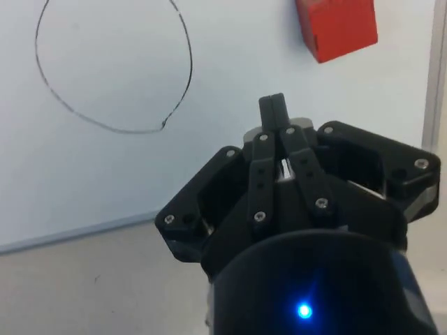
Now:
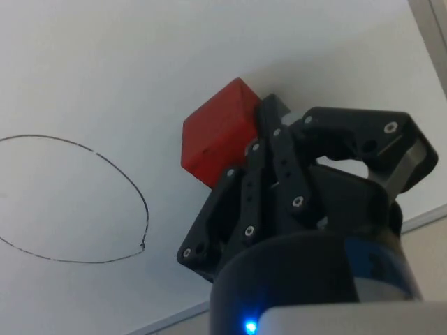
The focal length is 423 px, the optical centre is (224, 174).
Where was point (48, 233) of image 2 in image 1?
[88, 81]
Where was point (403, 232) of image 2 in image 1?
hidden
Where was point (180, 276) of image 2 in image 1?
[175, 168]
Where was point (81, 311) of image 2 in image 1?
[63, 182]
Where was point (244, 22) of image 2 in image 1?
out of view
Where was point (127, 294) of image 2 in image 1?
[118, 174]
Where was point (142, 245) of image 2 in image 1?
[163, 123]
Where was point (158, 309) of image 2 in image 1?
[135, 200]
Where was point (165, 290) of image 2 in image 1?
[153, 180]
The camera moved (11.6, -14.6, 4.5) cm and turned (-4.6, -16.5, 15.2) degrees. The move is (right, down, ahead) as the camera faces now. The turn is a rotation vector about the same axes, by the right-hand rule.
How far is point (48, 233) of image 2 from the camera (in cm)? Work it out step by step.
Same point in image 1: (88, 81)
Lens distortion: small
Corrected for the turn = (88, 81) rotated by (4.6, 16.5, -15.2) degrees = (189, 73)
Parallax in y = 73 − 233 = -160 px
Pixels from centre = 73 − 174 = -101 px
Depth = (focal length × move down − pixels from centre × move ahead) ÷ parallax = (423 × (-14.6) − (-101) × 4.5) ÷ (-160) = (-6175.8 − (-454.5)) ÷ (-160) = -5721.3 ÷ (-160) = 35.8 cm
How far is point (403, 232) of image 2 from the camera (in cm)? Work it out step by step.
Same point in image 1: hidden, so can't triangulate
Depth by eye ≈ 38.4 cm
